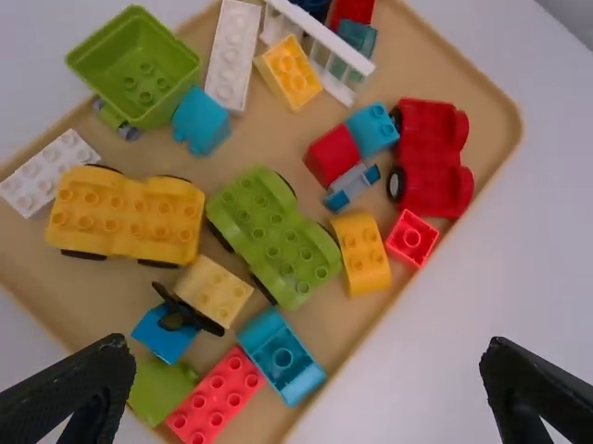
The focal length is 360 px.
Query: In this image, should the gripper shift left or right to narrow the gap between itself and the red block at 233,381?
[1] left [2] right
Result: 1
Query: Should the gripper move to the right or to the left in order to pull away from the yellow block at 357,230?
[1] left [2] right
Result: 1
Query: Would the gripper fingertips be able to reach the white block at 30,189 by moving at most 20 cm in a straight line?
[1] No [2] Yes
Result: 1
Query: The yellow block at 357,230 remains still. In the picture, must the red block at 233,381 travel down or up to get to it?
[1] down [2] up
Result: 2
